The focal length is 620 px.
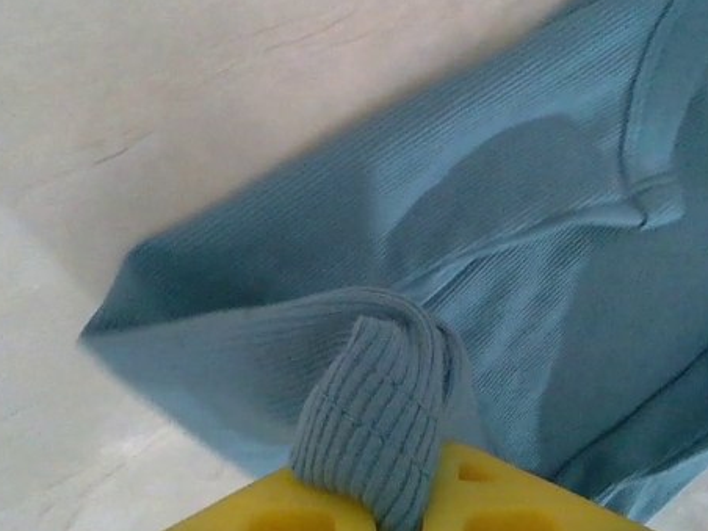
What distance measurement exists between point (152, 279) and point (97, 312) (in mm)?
16

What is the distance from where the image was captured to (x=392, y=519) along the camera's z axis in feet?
0.23

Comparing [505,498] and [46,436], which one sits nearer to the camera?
[505,498]

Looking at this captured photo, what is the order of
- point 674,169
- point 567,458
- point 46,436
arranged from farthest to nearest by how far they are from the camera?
1. point 567,458
2. point 674,169
3. point 46,436

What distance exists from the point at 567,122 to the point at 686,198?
0.221ft

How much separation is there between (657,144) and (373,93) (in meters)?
0.10

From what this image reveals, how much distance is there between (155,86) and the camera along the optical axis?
164 mm

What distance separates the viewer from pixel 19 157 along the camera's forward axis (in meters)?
0.16

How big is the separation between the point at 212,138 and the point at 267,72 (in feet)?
0.08

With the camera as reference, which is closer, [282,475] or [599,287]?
[282,475]

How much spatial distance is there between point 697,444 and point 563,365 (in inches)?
2.71

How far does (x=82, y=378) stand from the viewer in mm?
183

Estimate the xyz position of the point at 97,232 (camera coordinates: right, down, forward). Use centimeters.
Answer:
(-7.0, -0.9, 17.2)

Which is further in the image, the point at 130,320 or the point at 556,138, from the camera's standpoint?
the point at 556,138

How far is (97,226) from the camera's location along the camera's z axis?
0.562 feet

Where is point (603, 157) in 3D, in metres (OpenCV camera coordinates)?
(0.083, -0.036, 0.198)

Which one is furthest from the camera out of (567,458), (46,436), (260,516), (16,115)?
(567,458)

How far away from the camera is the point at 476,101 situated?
0.18m

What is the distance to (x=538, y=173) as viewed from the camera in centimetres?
19.2

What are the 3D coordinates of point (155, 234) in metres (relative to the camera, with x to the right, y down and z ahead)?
(-0.055, -0.009, 0.175)

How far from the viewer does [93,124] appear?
0.16 meters

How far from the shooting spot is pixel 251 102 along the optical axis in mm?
171

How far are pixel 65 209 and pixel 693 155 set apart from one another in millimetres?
208
